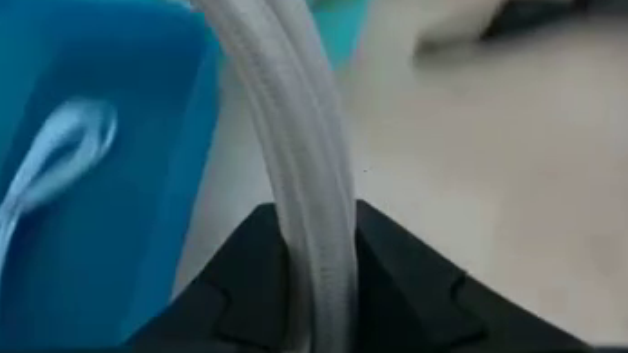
| more distant of the point at <257, 214> / the point at <534, 239> | point at <534, 239> |
| estimated depth of the blue bin at pixel <76, 140> (centimetres) | 29 |
| the point at <395, 53> depth estimate (centimetres) | 31 |
| estimated 3D distance, the point at <40, 346> to the blue bin at pixel <76, 140> (centimetres) | 10 |
